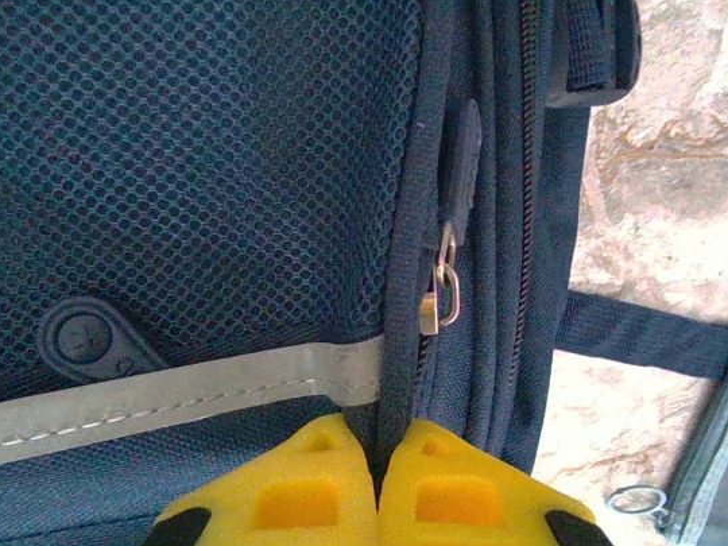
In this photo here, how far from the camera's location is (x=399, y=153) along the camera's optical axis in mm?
87

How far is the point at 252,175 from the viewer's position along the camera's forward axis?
0.306 feet

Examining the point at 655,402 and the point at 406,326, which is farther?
the point at 655,402

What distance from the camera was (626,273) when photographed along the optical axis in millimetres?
220

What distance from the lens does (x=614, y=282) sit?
0.219 metres

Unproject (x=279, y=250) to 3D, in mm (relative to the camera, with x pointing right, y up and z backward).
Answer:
(-16, 4, -98)

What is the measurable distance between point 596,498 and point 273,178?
0.715 feet

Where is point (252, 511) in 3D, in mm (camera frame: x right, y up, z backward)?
(-14, -29, -65)

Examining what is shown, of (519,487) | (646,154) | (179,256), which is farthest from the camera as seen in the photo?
(646,154)

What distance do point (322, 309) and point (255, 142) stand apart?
0.107 ft

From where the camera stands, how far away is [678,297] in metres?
0.231

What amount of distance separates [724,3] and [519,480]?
0.775 feet

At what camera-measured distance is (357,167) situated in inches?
3.62

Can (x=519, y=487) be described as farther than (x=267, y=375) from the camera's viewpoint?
No

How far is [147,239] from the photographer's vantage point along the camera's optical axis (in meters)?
0.092

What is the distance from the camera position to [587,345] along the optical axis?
0.719 feet

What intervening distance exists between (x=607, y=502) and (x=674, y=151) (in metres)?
0.154
